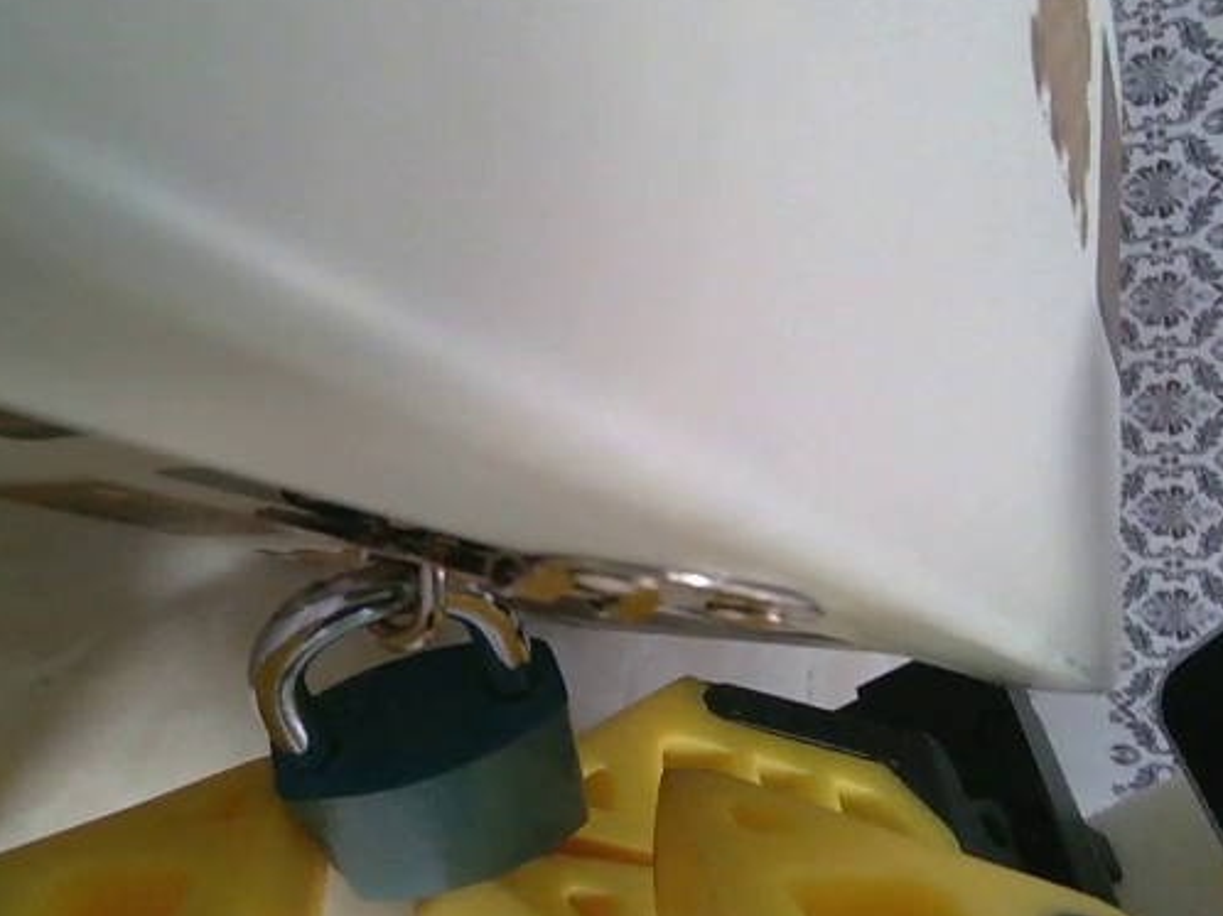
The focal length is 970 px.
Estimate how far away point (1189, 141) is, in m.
0.506
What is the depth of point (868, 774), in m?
0.121
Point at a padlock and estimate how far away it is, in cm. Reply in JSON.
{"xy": [433, 774], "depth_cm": 7.7}
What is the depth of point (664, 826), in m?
0.089
